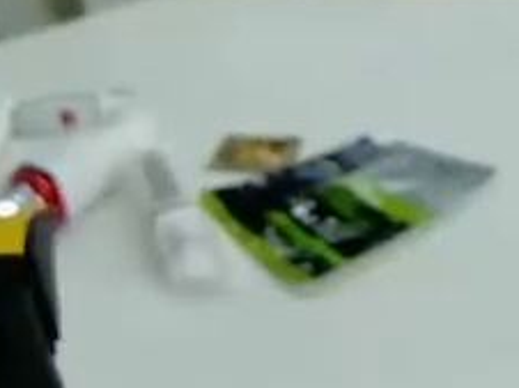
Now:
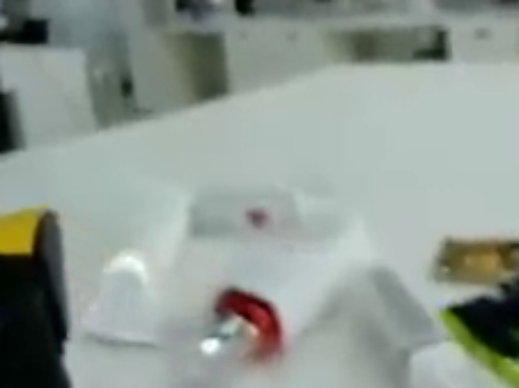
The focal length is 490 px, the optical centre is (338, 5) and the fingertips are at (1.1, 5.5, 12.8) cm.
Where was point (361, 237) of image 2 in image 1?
[143, 128]
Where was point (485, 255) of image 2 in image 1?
[259, 149]
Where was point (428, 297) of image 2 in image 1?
[194, 179]
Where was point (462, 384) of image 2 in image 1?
[199, 246]
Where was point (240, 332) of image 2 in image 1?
[29, 202]
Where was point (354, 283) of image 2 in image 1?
[131, 167]
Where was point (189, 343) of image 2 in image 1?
out of view
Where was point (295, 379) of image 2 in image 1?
[73, 247]
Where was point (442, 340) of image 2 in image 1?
[183, 206]
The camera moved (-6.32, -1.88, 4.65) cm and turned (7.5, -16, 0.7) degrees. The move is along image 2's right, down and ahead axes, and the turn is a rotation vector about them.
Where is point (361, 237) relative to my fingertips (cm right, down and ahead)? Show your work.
Same point in image 1: (143, 128)
Lens distortion: too large to triangulate
Depth by eye ≈ 29.5 cm
Right of the camera ≈ 1.5 cm
Down from the camera ≈ 15.2 cm
Offset = (right, down, depth) - fingertips = (1.5, 15.2, 29.5) - (1.1, 5.5, 12.8) = (0.4, 9.7, 16.7) cm
Is that point where the fingertips would close? no
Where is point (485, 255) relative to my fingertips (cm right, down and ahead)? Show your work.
Same point in image 1: (259, 149)
Lens distortion: too large to triangulate
Depth by eye ≈ 30.2 cm
Right of the camera ≈ 10.4 cm
Down from the camera ≈ 17.7 cm
Offset = (right, down, depth) - fingertips = (10.4, 17.7, 30.2) - (1.1, 5.5, 12.8) = (9.3, 12.2, 17.4) cm
Is that point where the fingertips would close? no
